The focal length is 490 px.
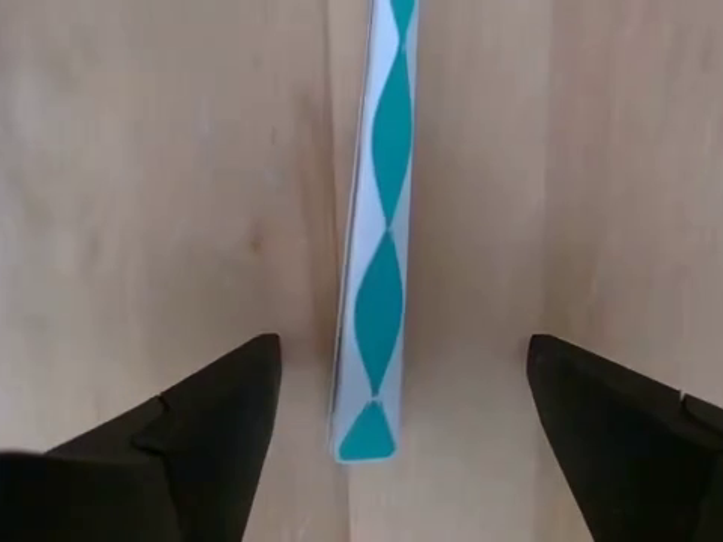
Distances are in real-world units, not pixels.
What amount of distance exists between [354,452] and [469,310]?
0.041 meters

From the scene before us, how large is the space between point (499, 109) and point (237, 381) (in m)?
0.077

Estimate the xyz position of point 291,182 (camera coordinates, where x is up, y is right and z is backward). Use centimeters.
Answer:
(1.9, -1.5, -10.6)

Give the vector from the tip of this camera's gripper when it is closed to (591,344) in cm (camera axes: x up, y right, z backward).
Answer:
(0.3, 4.3, -0.4)

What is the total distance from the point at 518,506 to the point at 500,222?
71 millimetres

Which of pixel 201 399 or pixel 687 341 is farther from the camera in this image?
pixel 687 341

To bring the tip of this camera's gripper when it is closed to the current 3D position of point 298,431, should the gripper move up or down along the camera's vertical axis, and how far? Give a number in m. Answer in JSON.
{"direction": "down", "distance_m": 0.018}

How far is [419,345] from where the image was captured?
0.113 meters

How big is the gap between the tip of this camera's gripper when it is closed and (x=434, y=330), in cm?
0.9

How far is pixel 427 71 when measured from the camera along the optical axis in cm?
10.3

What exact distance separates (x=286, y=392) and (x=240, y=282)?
0.028 m

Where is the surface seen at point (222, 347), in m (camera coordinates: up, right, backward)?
(-0.018, -0.032, -0.112)

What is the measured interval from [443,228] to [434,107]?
2.6 cm

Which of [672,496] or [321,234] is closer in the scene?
[672,496]

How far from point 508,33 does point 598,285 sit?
2.31 inches

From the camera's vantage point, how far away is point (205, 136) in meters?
0.104

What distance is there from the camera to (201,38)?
0.101m

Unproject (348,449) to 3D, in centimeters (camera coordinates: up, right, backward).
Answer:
(-3.9, -0.3, -10.6)

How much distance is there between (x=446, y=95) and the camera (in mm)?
103

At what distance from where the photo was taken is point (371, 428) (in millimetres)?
106

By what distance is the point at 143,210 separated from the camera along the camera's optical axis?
107mm

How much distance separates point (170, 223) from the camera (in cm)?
10.7

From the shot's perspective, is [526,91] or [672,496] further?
[526,91]

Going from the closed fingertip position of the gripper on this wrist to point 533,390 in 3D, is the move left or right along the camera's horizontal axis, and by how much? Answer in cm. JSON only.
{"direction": "right", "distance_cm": 2.7}

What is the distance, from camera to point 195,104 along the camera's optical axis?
0.338 feet
